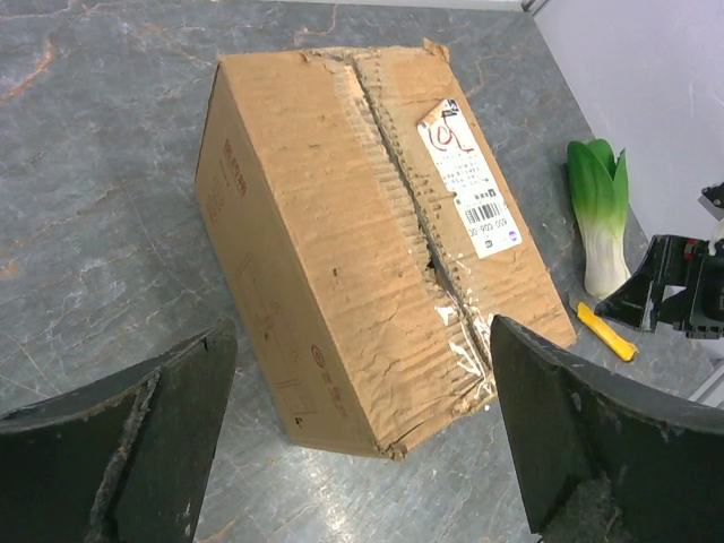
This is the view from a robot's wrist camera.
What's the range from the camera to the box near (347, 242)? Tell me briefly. Maybe 26.6 centimetres.
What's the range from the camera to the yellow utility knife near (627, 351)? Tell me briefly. Maybe 62.2 centimetres.
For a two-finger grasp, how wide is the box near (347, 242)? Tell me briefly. Probably around 24.5 centimetres.
